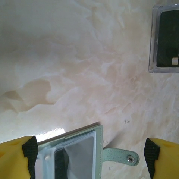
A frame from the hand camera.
Input: Find which of the small metal snap at x=133, y=159 and the sage-green card holder at x=81, y=143 is closer to the robot's fingertips.
Output: The sage-green card holder.
